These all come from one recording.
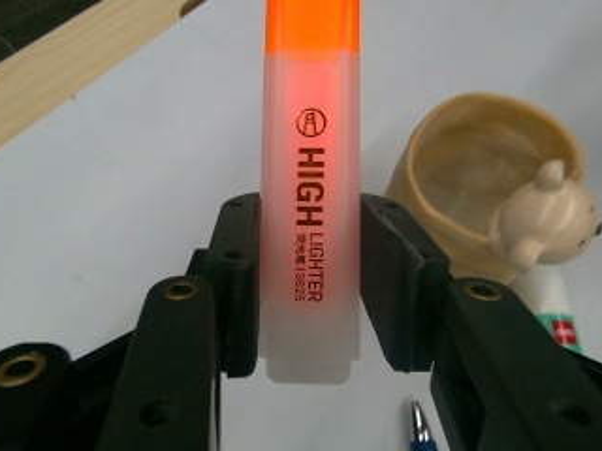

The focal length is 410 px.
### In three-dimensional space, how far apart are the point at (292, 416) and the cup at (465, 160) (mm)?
148

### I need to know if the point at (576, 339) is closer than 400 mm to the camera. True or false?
True

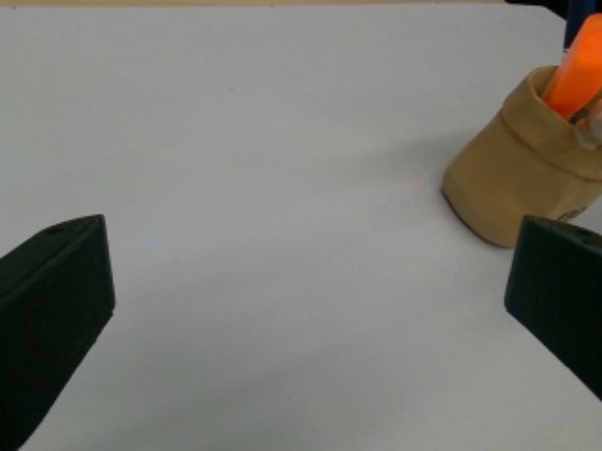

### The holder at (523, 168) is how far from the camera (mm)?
213

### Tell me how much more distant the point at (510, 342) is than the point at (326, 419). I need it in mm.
45

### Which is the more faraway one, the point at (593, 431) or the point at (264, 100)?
point at (264, 100)

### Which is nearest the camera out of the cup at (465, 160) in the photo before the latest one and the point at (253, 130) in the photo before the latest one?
cup at (465, 160) in the photo before the latest one

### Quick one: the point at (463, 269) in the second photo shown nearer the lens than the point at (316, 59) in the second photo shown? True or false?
True

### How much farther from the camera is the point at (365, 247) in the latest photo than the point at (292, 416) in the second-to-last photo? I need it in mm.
35

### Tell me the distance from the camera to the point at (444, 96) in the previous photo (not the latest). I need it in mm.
286

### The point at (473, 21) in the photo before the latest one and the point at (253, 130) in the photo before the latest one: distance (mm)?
203

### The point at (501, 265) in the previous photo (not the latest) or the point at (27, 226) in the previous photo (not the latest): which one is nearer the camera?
point at (501, 265) in the previous photo (not the latest)

